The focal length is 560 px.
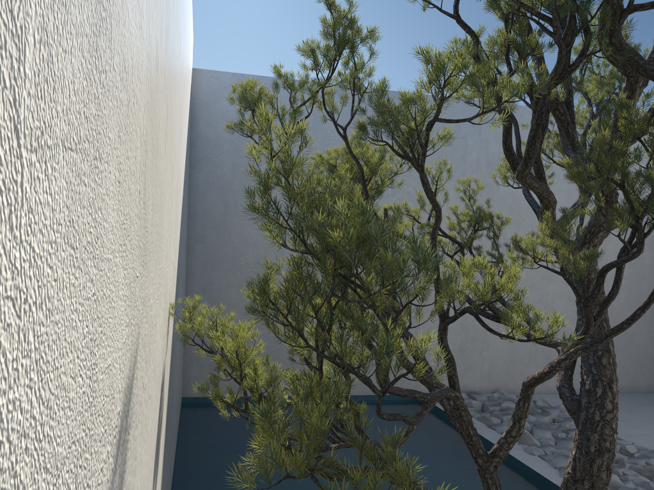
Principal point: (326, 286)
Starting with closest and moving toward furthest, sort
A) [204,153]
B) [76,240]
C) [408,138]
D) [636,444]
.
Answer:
[76,240], [408,138], [636,444], [204,153]

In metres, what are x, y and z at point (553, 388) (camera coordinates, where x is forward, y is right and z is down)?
(5.59, 2.24, 1.01)

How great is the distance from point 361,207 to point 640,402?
538 centimetres

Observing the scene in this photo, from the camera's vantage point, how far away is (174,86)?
79.5 inches

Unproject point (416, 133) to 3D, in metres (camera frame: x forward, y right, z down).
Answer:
(1.54, 0.24, -0.42)

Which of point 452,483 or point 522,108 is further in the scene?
point 522,108

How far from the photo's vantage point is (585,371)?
90.9 inches

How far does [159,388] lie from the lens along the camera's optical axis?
1.74 metres

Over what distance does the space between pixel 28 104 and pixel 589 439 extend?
233cm

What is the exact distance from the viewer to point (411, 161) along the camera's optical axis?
159 cm

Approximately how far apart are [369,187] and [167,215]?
29.1 inches

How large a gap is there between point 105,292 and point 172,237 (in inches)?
64.6

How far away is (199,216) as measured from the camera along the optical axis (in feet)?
15.6

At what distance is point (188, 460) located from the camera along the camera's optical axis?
11.4 ft

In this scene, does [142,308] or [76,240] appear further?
[142,308]

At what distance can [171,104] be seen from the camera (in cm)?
186

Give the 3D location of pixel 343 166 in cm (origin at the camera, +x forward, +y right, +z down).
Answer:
(232, 7, -49)

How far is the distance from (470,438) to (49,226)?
1.98 meters

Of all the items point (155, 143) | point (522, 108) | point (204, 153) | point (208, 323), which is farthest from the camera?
point (522, 108)

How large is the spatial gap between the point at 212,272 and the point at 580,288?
3.19 meters

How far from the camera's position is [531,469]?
3483 millimetres

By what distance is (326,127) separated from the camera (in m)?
4.94

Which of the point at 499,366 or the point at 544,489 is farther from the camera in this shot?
the point at 499,366
